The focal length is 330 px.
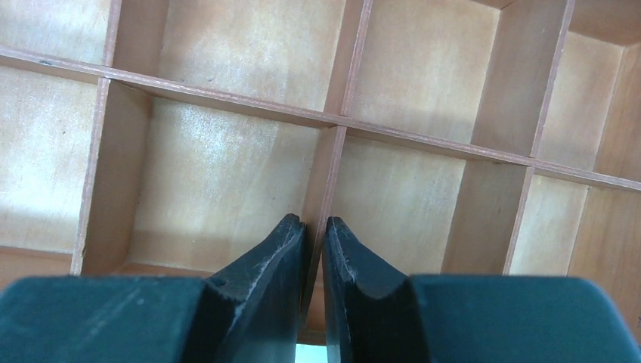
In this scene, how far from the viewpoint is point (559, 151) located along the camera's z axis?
0.590ft

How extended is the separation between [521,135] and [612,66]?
0.089 meters

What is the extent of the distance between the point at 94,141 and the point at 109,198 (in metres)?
0.026

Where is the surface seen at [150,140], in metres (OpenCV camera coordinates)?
(-0.078, -0.019, 0.152)

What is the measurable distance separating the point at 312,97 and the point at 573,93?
0.143m

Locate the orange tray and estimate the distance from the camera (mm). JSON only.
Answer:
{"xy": [218, 181], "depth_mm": 160}

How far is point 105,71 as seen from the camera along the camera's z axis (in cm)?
11.0

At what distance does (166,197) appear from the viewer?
157 mm

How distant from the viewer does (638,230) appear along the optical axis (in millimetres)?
159

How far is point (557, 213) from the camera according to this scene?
0.624ft

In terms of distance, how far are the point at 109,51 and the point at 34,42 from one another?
60mm

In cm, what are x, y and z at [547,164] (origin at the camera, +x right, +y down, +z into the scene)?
(10.0, -0.7, 14.1)

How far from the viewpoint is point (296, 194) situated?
16.5 cm

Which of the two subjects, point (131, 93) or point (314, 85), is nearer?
point (131, 93)

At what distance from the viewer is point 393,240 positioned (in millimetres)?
175

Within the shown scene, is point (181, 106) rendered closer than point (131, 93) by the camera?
No

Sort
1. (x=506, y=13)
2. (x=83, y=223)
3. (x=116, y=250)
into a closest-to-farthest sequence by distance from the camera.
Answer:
(x=83, y=223) < (x=116, y=250) < (x=506, y=13)

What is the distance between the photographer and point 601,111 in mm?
180
